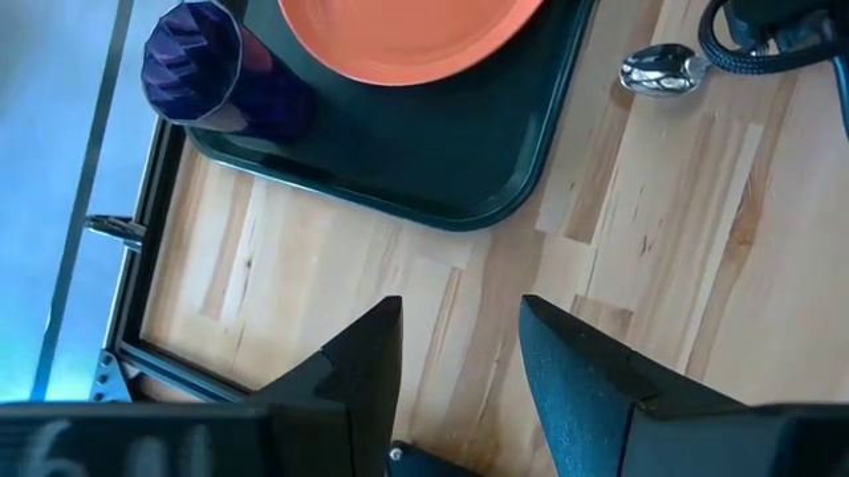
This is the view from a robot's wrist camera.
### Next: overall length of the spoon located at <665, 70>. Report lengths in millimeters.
60 mm.

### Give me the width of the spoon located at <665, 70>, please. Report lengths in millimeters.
36 mm.

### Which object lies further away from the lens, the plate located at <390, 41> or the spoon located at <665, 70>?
The plate.

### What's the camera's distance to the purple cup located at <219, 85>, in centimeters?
30.1 cm.

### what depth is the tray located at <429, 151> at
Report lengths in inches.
14.4 in.

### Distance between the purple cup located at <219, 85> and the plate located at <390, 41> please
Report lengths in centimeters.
14.9 cm.

